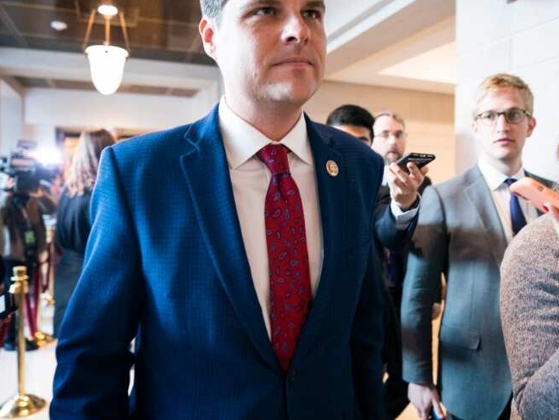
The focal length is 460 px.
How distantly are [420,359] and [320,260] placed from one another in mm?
1043

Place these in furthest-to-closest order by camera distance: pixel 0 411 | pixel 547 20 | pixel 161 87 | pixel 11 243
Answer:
pixel 161 87 > pixel 11 243 > pixel 0 411 > pixel 547 20

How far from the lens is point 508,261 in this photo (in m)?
1.22

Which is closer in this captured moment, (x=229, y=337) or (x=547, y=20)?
(x=229, y=337)

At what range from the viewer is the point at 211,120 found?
43.1 inches

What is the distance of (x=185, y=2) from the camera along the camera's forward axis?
5752 mm

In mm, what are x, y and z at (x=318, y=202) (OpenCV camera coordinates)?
(95, -20, 1129)

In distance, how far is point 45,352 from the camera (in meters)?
4.41

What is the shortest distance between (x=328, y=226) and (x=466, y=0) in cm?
257

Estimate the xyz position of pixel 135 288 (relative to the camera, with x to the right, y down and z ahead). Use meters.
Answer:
(-0.31, 0.17, 1.01)

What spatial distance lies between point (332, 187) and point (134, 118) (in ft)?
36.0

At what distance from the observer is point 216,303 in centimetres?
96

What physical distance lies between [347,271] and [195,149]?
17.7 inches

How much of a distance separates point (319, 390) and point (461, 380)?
94cm

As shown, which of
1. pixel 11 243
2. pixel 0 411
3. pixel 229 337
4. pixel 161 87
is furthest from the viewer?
pixel 161 87

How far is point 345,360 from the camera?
1.14 metres

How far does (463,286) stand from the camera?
5.87 feet

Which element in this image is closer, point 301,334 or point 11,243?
point 301,334

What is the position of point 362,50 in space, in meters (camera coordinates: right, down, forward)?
(0.91, -1.77, 5.09)

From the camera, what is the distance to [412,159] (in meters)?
1.77

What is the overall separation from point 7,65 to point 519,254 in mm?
8666

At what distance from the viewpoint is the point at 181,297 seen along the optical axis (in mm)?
965

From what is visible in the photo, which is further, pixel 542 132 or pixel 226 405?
pixel 542 132
